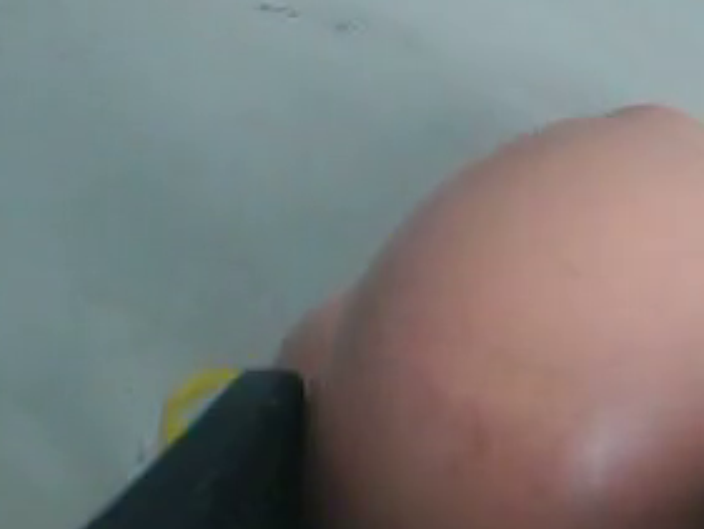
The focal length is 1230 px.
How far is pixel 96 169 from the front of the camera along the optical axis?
348 millimetres

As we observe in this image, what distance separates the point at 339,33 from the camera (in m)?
0.36

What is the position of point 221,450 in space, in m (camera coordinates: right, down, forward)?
(-0.010, 0.014, 0.103)

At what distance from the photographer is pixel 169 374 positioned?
0.974ft

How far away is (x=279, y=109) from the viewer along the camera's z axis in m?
0.35

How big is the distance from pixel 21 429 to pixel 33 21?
0.508 feet

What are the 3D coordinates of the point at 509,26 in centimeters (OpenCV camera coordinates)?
(4.5, -6.8, 35.1)

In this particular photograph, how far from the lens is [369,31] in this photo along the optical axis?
1.188 ft

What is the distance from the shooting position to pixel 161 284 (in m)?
0.32

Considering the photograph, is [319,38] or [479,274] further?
[319,38]

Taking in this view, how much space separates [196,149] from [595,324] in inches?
9.89

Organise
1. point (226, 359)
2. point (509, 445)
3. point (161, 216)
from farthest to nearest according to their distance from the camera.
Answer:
point (161, 216) > point (226, 359) > point (509, 445)

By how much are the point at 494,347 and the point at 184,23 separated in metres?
0.30

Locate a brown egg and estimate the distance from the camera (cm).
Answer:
[554, 434], 10.3 cm

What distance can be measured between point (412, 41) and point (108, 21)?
9.9 cm

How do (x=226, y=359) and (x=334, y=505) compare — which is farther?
(x=226, y=359)

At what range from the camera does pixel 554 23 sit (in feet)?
1.14

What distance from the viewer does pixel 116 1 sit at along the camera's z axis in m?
0.40
